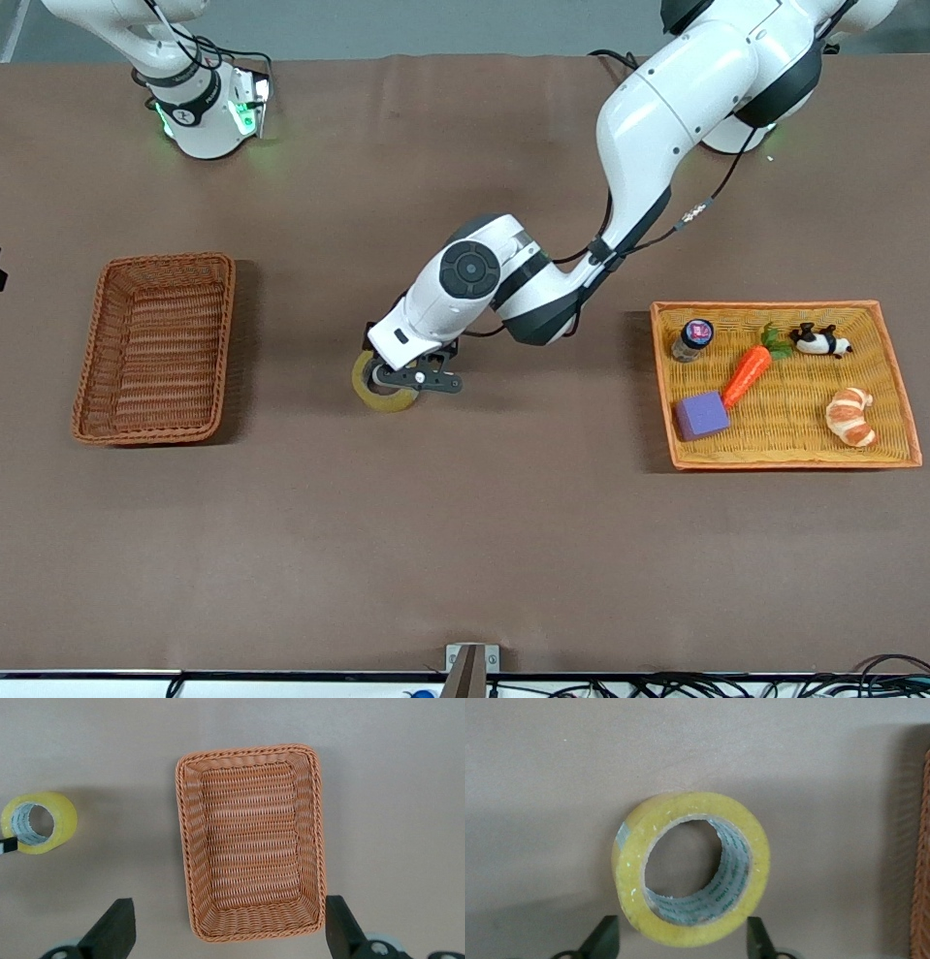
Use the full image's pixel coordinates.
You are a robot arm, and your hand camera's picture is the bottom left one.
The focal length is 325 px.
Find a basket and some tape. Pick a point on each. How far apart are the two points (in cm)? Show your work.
Basket: pixel (183, 832), depth: about 55.2 cm
Tape: pixel (39, 824), depth: about 61.4 cm
Gap across the image: about 29.1 cm
Depth gap = 61.4 - 55.2 = 6.2 cm
Straight-line distance = sqrt(gap across the image^2 + depth gap^2) = sqrt(29.1^2 + 6.2^2) = 29.8 cm
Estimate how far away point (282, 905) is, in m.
0.623
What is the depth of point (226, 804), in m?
0.605
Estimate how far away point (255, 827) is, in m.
0.611
